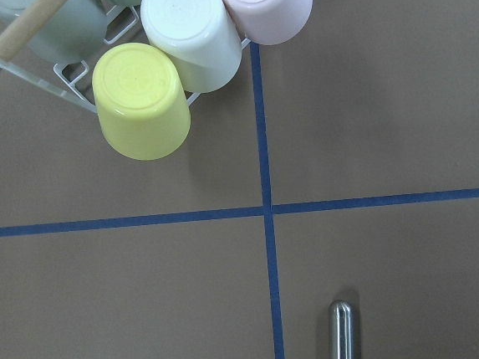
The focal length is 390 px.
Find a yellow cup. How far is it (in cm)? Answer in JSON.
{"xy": [140, 96], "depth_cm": 26.5}
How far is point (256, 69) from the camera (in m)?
0.421
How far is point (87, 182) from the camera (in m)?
0.415
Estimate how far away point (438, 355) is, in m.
0.403
